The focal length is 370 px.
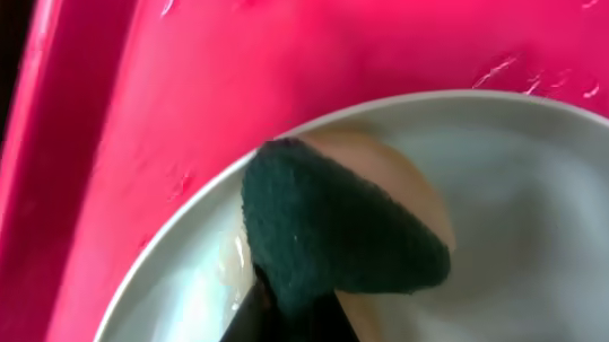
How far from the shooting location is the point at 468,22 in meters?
0.099

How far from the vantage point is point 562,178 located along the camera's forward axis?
0.105 metres

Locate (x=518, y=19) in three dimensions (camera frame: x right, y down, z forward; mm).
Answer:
(58, -41, 101)

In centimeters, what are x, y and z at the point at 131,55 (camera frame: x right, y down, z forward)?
(-4.4, -2.9, 9.0)

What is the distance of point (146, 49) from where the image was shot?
9.0 cm

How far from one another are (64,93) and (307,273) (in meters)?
0.068

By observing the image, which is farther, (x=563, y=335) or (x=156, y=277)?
(x=563, y=335)

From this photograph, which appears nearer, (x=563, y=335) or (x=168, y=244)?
(x=168, y=244)

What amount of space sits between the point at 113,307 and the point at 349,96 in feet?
0.291

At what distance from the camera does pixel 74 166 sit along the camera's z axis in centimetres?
8.9

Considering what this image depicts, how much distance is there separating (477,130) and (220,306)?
0.278ft

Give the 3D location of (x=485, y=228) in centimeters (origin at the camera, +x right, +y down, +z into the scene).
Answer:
(5.2, 1.7, 10.8)

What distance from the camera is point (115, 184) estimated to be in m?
0.097

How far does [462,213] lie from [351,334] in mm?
58

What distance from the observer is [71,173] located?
0.090 meters

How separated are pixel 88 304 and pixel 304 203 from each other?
0.073m

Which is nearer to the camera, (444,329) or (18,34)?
(18,34)

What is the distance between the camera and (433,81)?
0.332 feet

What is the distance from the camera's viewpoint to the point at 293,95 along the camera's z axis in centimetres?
9.7

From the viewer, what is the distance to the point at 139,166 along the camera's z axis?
0.316ft

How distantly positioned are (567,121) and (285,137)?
7.8 cm
